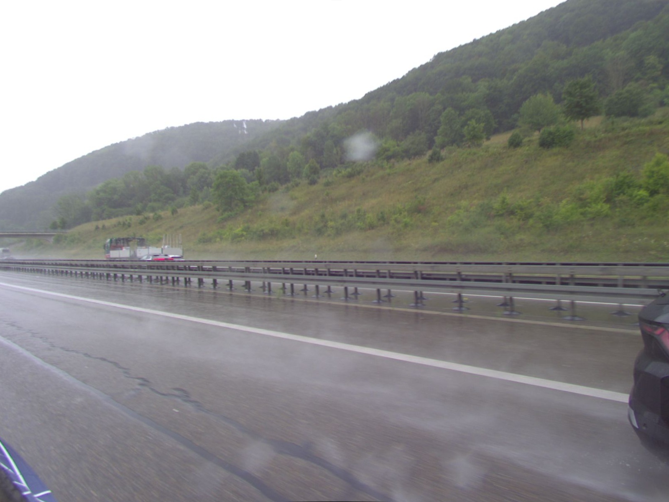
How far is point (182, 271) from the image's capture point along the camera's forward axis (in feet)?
78.8

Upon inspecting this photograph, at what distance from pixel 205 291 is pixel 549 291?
13589 mm

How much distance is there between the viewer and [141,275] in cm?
2319

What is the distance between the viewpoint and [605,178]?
127ft

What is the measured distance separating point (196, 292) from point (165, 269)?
7713mm

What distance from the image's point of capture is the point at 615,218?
1242 inches

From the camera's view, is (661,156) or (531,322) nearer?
(531,322)

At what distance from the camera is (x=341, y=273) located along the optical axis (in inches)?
630

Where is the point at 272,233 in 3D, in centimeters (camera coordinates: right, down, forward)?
(-862, -239, 5854)

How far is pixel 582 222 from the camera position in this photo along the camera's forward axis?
31734 mm

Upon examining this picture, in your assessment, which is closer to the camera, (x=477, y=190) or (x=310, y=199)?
(x=477, y=190)

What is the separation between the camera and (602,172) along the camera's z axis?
4013 centimetres

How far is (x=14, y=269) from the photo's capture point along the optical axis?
48.1m

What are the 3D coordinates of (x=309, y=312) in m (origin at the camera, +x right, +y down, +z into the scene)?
(-0.85, 2.04, 14.17)

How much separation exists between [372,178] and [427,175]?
1147cm

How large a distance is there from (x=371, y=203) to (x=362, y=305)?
45.8 meters

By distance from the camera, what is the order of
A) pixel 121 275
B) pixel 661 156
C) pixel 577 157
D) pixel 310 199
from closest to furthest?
pixel 121 275 < pixel 661 156 < pixel 577 157 < pixel 310 199

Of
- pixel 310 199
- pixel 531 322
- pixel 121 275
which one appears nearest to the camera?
pixel 531 322

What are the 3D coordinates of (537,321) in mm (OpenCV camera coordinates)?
(4352, 1478, 8891)

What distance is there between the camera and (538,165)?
47608 mm

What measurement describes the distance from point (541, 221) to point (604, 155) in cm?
1791

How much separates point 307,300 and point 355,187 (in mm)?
56440

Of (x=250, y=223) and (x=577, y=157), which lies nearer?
(x=577, y=157)
